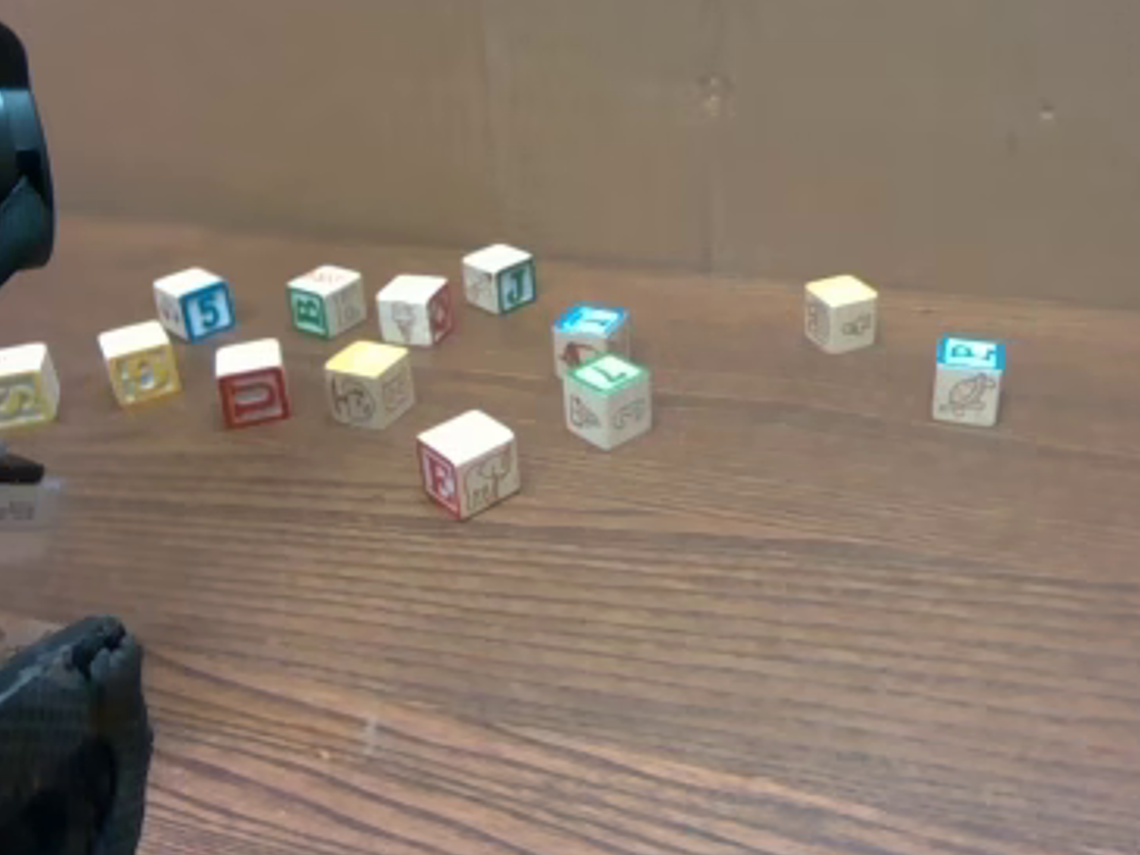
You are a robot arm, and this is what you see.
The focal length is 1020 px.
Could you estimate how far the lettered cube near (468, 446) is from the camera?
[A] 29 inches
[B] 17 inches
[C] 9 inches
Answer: B
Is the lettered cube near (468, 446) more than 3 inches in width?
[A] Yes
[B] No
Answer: B
